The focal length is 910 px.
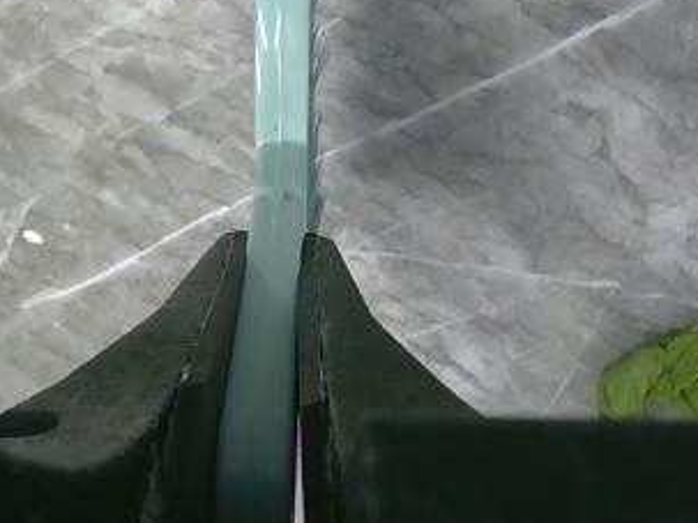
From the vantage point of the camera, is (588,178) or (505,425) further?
(588,178)

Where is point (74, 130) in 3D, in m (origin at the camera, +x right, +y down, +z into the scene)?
(-0.099, -0.047, 0.321)

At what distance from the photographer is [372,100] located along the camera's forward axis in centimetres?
29.9

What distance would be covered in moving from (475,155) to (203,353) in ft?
0.726

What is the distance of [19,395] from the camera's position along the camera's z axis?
380 millimetres

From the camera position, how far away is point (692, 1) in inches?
10.65

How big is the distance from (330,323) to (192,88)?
0.222 metres

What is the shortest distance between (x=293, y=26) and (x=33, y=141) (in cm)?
19.9

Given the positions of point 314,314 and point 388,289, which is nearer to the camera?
point 314,314

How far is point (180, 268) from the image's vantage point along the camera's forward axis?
34.0cm

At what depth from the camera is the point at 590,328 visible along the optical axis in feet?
1.067

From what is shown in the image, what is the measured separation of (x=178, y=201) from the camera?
32.8cm

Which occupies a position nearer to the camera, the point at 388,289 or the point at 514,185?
the point at 514,185

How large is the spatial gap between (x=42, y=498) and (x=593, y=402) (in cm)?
31.5

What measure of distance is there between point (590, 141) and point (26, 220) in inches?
8.18

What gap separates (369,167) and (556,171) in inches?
2.44

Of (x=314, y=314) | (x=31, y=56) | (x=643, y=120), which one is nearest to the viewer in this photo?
(x=314, y=314)

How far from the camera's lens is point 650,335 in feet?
1.060

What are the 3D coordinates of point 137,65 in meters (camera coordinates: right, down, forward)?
(-0.074, -0.068, 0.306)

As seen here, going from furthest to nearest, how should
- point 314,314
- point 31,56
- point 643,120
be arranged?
point 31,56
point 643,120
point 314,314

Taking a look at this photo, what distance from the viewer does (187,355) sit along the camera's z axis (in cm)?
9.2

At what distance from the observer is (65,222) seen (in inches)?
13.35

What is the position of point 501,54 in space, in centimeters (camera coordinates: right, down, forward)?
(4.8, -6.6, 28.6)
